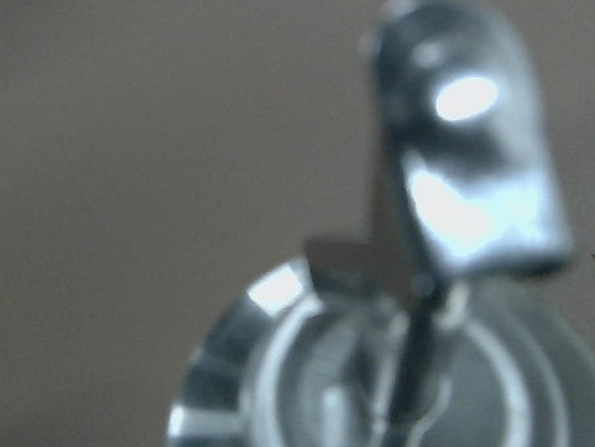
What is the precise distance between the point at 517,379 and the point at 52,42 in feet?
1.001

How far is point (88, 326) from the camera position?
0.301 meters

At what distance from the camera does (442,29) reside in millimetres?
328

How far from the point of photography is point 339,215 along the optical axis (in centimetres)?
30.2

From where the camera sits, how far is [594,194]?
29.0cm

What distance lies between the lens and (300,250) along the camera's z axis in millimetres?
299

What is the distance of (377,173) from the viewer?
306mm

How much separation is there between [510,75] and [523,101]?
17 mm

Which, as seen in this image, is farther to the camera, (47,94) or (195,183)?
(47,94)

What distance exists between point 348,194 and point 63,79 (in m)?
0.177

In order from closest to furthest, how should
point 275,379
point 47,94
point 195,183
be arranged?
point 275,379 → point 195,183 → point 47,94

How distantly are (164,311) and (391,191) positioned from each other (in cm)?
12.7

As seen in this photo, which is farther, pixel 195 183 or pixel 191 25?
pixel 191 25

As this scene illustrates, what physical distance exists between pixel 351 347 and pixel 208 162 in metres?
0.131

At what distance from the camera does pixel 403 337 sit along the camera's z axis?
24.6 centimetres

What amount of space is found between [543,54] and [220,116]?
0.174 metres

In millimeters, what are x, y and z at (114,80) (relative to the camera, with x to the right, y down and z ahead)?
(-103, -81, 339)

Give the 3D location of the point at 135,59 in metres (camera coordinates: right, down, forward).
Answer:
(-0.092, -0.093, 0.342)

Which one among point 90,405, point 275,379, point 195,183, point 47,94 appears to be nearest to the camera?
point 275,379

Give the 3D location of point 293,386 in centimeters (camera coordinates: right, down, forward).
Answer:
(-0.1, 6.2, 23.2)

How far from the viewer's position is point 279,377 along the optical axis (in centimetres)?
23.5

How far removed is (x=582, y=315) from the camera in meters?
0.275

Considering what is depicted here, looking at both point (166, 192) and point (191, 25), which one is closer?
point (166, 192)
